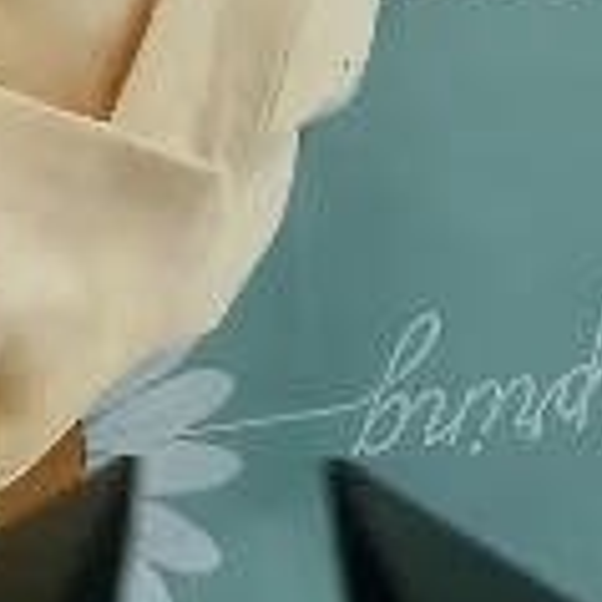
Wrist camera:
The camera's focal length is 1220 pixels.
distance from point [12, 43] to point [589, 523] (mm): 213
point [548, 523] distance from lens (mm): 356
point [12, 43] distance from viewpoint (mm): 278
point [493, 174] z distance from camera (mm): 343
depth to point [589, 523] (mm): 361
